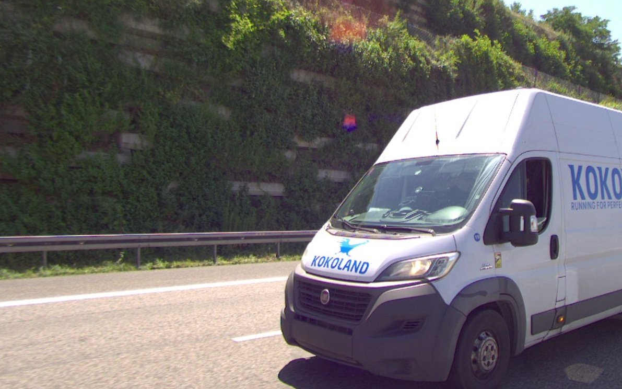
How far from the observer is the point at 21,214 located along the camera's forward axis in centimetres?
1352

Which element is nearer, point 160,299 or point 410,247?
point 410,247

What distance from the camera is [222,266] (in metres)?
12.6

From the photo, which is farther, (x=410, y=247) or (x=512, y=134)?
(x=512, y=134)

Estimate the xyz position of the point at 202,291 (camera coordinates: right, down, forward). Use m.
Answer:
(-1.86, 1.62, 9.12)

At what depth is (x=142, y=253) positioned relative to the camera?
14.5m

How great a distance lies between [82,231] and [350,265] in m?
11.1

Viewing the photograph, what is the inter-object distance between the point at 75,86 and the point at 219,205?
516cm

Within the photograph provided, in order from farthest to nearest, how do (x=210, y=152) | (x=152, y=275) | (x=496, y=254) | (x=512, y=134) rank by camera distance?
1. (x=210, y=152)
2. (x=152, y=275)
3. (x=512, y=134)
4. (x=496, y=254)

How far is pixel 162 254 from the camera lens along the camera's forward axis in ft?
48.7

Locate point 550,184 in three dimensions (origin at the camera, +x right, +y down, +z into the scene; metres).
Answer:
(2.45, -0.10, 5.13)

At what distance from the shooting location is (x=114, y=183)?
15.1 m

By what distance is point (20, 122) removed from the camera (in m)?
14.8

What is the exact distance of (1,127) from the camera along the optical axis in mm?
13932

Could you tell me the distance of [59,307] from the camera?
25.2 feet

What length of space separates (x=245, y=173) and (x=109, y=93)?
490 cm

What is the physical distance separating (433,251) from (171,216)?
12.9 m

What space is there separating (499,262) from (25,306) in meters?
6.81

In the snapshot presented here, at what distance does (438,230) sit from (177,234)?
957 cm

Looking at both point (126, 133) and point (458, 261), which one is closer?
point (458, 261)

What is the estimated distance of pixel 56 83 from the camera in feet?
49.2

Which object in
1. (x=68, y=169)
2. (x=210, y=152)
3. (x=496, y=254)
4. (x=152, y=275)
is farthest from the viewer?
(x=210, y=152)

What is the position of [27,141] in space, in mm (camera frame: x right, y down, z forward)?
(-7436, -1323, 14323)
